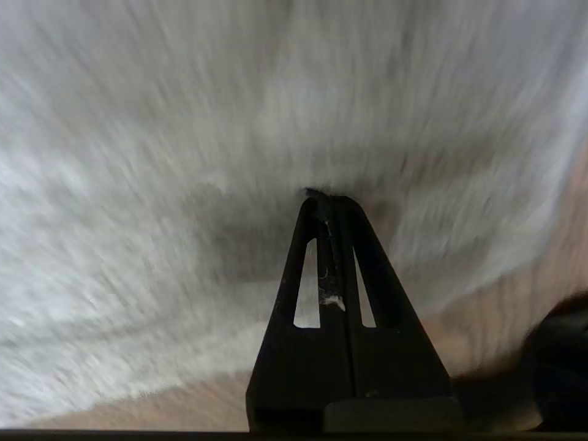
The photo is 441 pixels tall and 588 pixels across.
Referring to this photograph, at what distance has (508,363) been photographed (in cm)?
28.0

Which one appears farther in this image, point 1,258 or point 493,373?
point 493,373

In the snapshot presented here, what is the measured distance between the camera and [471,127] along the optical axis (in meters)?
0.124

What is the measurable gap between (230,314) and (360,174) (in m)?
0.076

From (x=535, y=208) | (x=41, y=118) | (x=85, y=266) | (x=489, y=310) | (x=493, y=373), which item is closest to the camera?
(x=41, y=118)

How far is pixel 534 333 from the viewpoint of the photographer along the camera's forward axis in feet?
0.818

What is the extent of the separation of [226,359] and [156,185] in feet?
0.339

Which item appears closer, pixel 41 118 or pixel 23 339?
pixel 41 118

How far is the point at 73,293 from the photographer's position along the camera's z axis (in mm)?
122

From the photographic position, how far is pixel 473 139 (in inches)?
5.02

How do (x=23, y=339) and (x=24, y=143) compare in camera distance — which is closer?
(x=24, y=143)

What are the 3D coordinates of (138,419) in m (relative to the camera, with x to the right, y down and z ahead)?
(-0.080, 0.102, 0.199)

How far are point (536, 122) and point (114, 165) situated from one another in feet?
0.433

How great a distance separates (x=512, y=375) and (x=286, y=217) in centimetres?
25.8

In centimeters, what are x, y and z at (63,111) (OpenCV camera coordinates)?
(-5.4, -2.5, 9.1)

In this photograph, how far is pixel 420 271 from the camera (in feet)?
0.558

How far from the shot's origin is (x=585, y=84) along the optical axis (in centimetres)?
12.5

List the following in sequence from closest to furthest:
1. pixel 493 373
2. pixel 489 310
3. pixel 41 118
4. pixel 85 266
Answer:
pixel 41 118, pixel 85 266, pixel 489 310, pixel 493 373

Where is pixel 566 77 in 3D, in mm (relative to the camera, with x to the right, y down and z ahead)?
(85, -45, 121)

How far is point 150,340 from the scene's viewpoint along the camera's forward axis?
0.501 feet

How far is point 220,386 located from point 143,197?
4.97 inches

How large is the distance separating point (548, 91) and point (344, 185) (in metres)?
0.071

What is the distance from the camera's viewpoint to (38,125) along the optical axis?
0.091m
